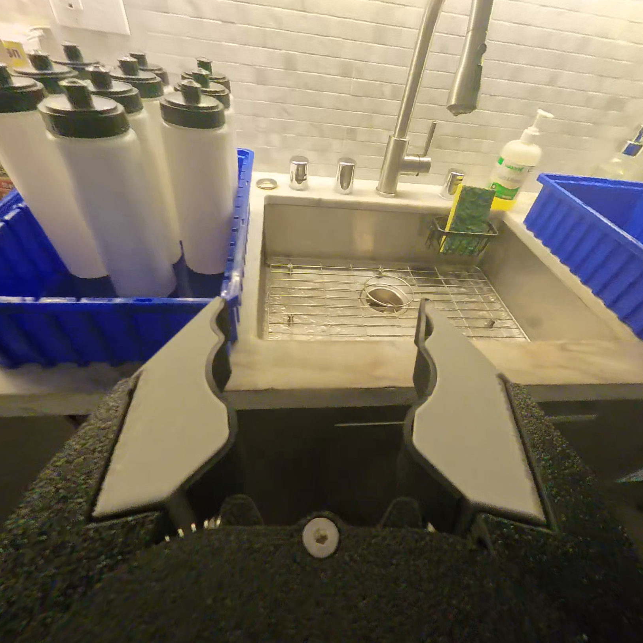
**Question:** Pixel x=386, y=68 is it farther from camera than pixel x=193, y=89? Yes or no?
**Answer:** Yes

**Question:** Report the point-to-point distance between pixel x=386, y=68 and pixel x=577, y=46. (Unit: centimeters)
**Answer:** 39.1 cm

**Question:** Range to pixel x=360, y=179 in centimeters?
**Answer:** 81.1 cm

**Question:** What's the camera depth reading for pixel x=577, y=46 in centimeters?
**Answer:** 66.4 cm

